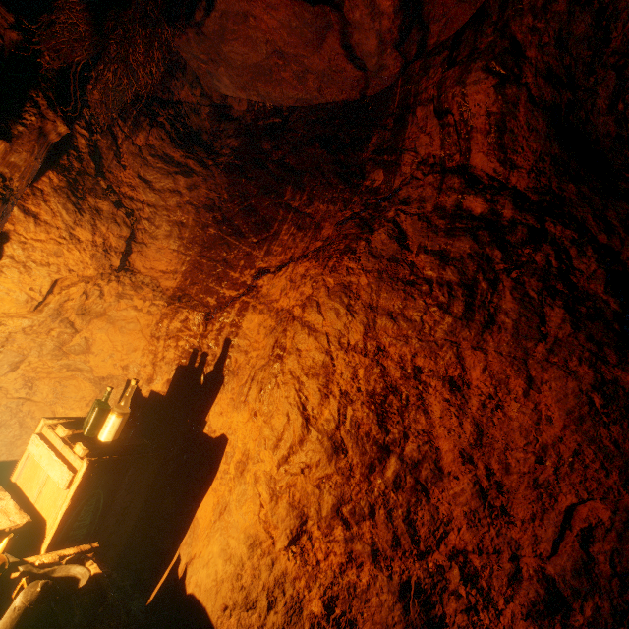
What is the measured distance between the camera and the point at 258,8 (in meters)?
2.49

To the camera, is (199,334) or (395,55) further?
(199,334)

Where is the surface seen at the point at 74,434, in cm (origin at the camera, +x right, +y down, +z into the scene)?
(-170, 85, 222)

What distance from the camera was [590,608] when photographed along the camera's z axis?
172cm

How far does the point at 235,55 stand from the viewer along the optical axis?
3.00 m

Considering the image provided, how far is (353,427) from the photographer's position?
2.09 m

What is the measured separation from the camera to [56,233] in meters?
2.60

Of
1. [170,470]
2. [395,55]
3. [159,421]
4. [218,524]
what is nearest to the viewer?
[218,524]

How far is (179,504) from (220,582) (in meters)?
0.91

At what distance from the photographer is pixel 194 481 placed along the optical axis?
8.75ft

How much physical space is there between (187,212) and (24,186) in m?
1.46

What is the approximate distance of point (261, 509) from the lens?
205cm

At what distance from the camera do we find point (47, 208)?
2.51m

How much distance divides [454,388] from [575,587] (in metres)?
1.21

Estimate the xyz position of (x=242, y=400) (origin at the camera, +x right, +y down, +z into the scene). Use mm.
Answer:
(-601, 716, 2617)

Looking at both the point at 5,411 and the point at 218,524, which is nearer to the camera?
the point at 218,524

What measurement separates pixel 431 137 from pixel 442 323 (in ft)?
4.39

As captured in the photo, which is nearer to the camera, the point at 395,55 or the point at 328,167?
the point at 395,55

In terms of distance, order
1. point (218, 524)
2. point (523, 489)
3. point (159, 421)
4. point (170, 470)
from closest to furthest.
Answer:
point (523, 489) → point (218, 524) → point (170, 470) → point (159, 421)

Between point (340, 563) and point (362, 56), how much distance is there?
363 centimetres

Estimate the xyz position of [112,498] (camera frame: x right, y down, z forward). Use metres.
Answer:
(-1.38, 1.26, 2.14)

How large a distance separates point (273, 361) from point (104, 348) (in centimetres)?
194

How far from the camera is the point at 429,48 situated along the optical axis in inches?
90.9
